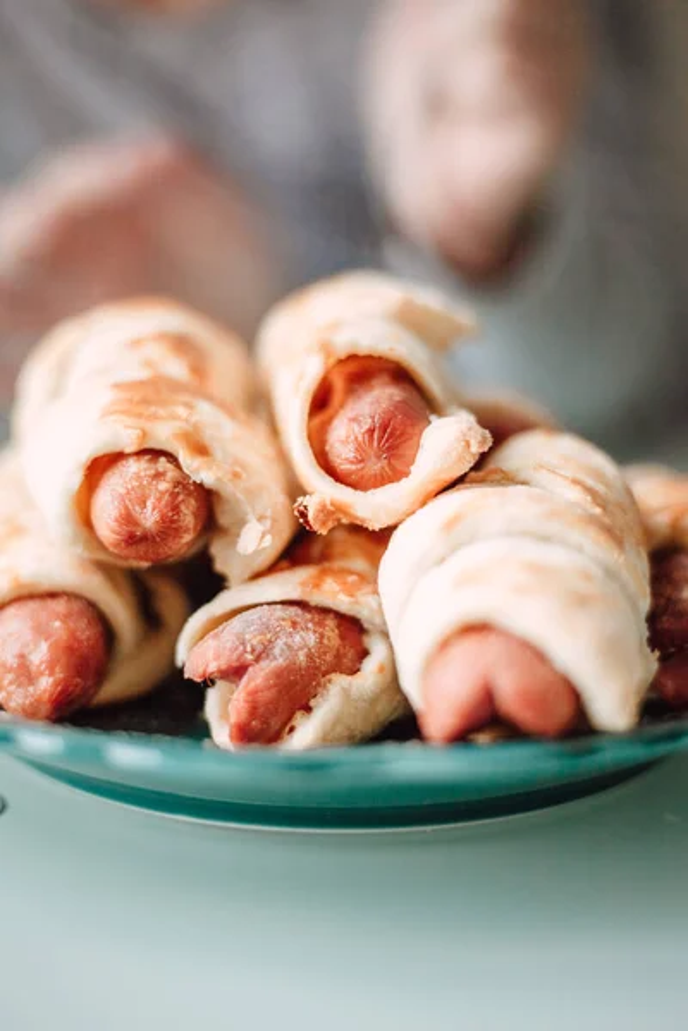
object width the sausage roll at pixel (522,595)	0.046 m
